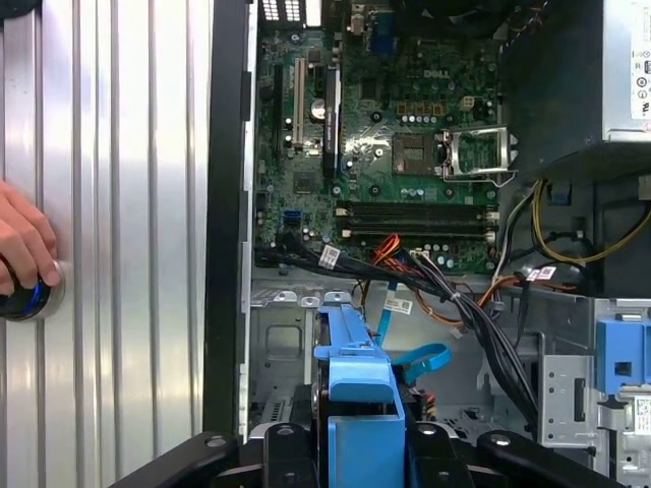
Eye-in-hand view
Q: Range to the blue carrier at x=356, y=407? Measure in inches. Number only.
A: 4.6
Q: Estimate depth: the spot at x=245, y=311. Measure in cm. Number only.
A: 25.2
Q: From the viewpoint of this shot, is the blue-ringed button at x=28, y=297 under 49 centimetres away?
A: Yes.
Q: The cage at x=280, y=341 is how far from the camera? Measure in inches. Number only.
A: 16.4
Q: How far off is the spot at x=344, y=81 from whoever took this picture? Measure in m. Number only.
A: 0.410
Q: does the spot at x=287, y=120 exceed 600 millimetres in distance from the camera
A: No.
